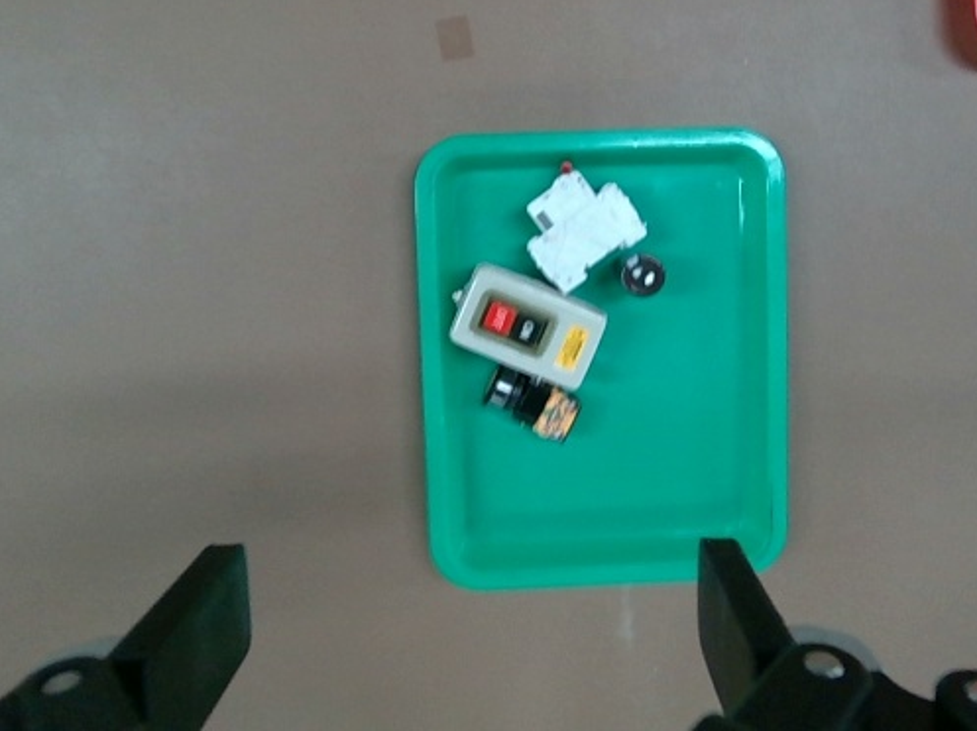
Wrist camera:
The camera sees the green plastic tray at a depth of 580 mm.
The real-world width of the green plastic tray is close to 261 mm.
